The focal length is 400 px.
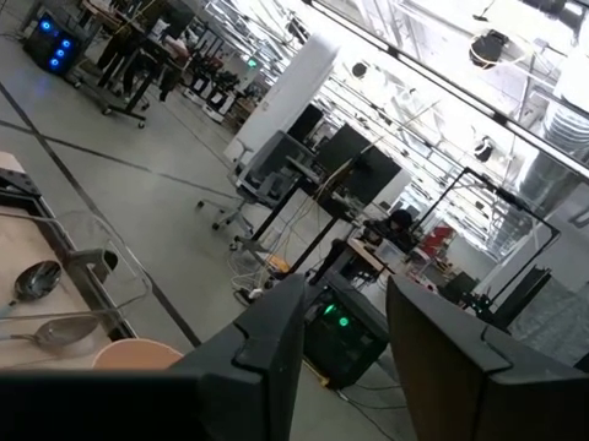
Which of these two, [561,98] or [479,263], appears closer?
[561,98]

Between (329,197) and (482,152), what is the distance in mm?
2677

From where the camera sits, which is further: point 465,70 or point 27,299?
point 465,70

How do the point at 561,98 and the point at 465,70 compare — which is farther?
the point at 465,70

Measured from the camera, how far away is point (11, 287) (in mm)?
514

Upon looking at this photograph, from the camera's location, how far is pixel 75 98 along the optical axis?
14.813 feet

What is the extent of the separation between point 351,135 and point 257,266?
4.752ft

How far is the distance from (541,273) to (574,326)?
2.376ft

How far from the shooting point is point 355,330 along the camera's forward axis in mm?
2868

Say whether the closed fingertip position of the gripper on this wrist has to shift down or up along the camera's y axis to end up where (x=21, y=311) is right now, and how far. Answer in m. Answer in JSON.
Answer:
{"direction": "down", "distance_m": 0.092}

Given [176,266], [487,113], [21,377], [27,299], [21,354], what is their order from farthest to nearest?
[487,113] → [176,266] → [27,299] → [21,354] → [21,377]

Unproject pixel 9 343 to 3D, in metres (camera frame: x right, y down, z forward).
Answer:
(-0.311, 0.135, 0.445)

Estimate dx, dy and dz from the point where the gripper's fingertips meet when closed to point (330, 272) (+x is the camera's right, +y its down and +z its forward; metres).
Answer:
(0.275, 0.395, 3.062)

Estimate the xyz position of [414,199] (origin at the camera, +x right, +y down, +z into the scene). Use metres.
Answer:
(1.504, -0.268, 4.972)

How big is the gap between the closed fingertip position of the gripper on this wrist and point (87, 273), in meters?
0.600

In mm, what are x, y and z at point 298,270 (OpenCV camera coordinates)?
(43, 453, 3654)

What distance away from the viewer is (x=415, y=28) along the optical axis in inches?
183.87

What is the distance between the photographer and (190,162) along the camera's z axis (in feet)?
16.980

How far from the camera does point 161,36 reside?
15.684ft

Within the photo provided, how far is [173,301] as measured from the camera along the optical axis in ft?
8.129

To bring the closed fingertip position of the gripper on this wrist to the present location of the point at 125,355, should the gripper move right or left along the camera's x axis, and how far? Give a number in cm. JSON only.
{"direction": "left", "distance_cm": 20.2}

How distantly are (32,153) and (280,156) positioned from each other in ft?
5.922

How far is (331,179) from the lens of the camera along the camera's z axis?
11.023 feet

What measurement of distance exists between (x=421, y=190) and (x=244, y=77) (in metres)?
2.809

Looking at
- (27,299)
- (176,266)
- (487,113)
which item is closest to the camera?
(27,299)

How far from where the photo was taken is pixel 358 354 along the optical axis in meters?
2.827

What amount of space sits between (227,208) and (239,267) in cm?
123.5
